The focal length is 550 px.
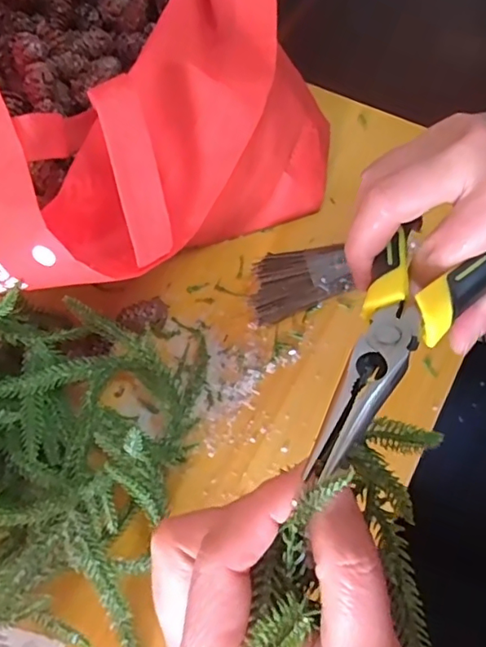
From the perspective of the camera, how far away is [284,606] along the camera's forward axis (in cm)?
17.6

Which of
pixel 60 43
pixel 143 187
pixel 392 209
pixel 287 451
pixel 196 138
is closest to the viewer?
pixel 392 209

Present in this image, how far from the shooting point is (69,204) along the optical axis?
306 millimetres

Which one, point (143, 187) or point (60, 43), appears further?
point (60, 43)

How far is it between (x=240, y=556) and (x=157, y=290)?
11.20 inches

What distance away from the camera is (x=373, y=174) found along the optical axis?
0.739 ft

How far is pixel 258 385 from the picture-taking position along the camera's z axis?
1.273 ft

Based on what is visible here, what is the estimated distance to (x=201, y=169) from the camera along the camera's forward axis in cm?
33.6

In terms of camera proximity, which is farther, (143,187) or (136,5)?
(136,5)

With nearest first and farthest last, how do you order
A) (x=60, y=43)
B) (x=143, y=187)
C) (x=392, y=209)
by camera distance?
1. (x=392, y=209)
2. (x=143, y=187)
3. (x=60, y=43)

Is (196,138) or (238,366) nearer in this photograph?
(196,138)

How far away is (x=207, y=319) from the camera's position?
41.3 cm

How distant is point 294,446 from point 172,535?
19.8cm

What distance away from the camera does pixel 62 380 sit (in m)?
0.349

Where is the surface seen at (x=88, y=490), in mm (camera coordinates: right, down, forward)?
(-83, 89, 317)

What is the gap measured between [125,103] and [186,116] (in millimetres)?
55

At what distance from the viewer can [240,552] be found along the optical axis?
0.167 meters

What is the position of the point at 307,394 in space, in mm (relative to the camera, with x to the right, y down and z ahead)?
(45, 47, 384)

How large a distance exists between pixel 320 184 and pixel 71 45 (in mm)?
227

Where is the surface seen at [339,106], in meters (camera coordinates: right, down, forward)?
(0.090, -0.203, 0.487)

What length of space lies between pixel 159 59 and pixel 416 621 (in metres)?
0.303

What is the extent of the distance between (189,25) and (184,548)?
300mm

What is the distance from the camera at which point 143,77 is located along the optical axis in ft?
1.025
